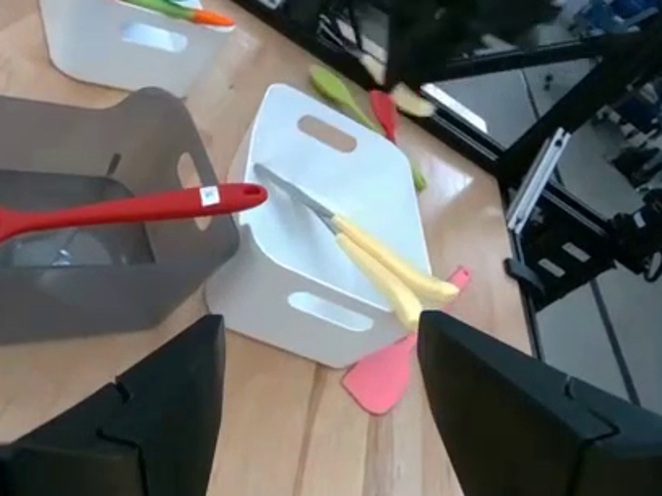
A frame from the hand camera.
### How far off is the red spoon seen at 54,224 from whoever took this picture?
259 mm

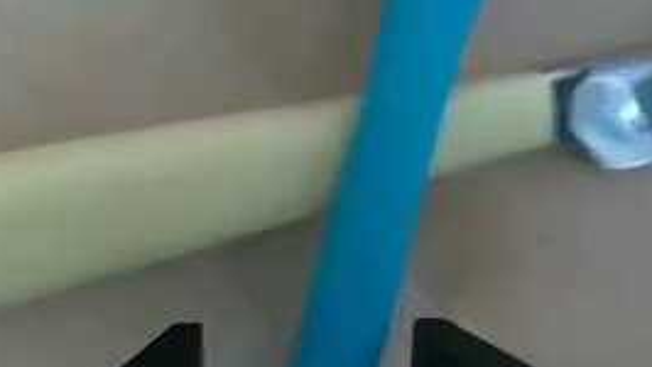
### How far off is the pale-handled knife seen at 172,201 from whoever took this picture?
96 mm

